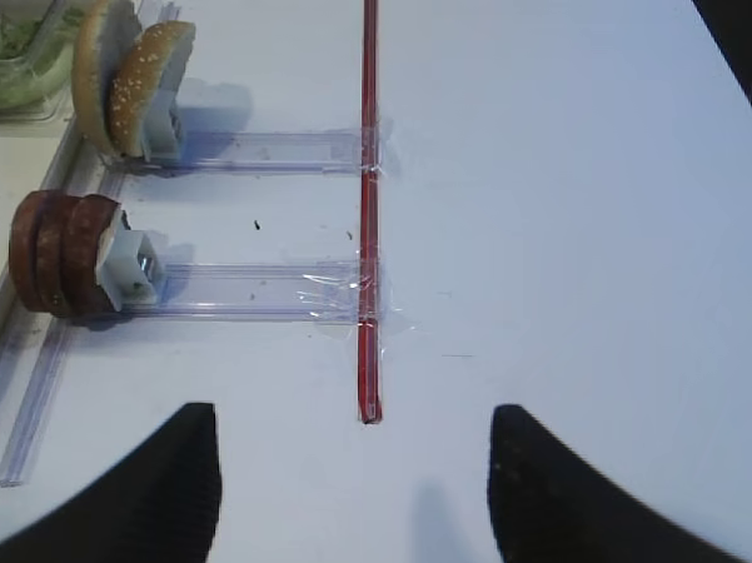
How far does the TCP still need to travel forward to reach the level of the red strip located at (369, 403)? About 16.3 cm.
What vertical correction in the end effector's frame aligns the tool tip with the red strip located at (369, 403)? 9.6 cm down.
